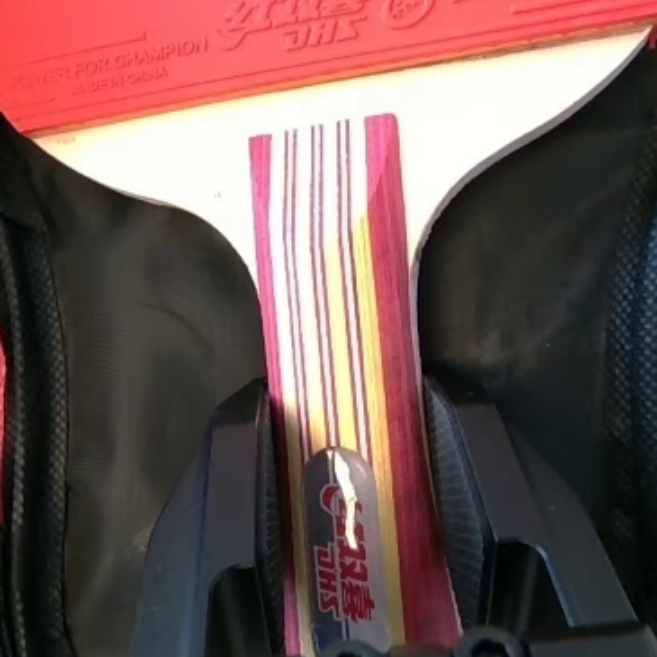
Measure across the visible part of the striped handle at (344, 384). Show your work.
Physical size ≈ 2.5 cm
Edge pixels: (271, 390), (418, 379)
Size in pixels = √((418 − 271)² + (390 − 379)²) = 147 px
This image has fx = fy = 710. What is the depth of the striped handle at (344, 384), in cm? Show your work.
Depth = focal length × physical size ÷ size in pixels = 710 × 2.5 ÷ 147 = 12.1 cm
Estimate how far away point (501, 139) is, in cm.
11.6
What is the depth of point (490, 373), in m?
0.132
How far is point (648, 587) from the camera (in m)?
0.123
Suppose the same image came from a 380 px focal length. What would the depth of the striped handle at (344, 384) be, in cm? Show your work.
Depth = focal length × physical size ÷ size in pixels = 380 × 2.5 ÷ 147 = 6.5 cm
